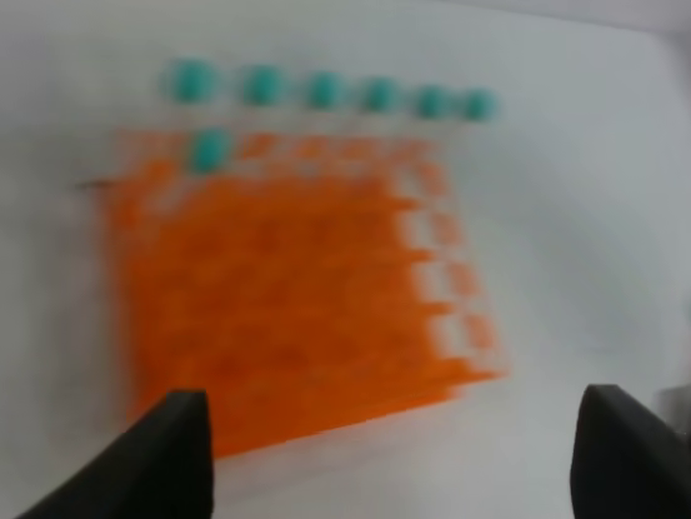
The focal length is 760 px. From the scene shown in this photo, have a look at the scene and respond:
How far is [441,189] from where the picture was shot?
0.496m

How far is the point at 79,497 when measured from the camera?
0.084 m

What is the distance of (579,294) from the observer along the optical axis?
20.27 inches

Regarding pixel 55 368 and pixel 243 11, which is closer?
pixel 55 368

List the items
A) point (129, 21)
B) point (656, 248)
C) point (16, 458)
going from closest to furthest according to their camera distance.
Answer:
point (16, 458) < point (129, 21) < point (656, 248)

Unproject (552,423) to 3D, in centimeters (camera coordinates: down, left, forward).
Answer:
(9.5, -12.0, 44.2)

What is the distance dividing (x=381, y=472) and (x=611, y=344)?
210 millimetres

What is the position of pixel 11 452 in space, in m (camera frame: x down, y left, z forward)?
(0.072, 0.124, 0.291)

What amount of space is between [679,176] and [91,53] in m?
0.470

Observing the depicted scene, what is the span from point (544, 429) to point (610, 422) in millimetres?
349

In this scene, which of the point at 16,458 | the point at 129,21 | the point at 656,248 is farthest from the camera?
the point at 656,248

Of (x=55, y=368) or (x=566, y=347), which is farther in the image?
(x=566, y=347)

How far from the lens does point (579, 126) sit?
1.970 ft

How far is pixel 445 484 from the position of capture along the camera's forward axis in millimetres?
386

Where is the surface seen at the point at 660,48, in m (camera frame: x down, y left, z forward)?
(-0.201, -0.299, 0.719)

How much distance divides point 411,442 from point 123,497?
317 mm

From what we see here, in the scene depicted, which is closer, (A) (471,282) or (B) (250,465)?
(B) (250,465)

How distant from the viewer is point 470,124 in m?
0.540

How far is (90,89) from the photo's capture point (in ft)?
1.293

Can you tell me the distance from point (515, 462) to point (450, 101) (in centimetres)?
25.4

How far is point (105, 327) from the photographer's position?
0.332 metres

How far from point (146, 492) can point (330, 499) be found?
27.4 cm

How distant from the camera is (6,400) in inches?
11.77
